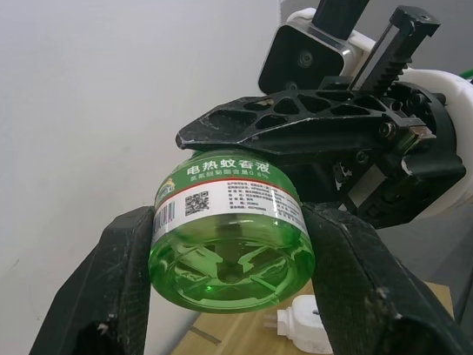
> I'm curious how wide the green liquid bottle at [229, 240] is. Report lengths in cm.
3.7 centimetres.
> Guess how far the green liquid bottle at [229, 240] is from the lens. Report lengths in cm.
7.6 centimetres.
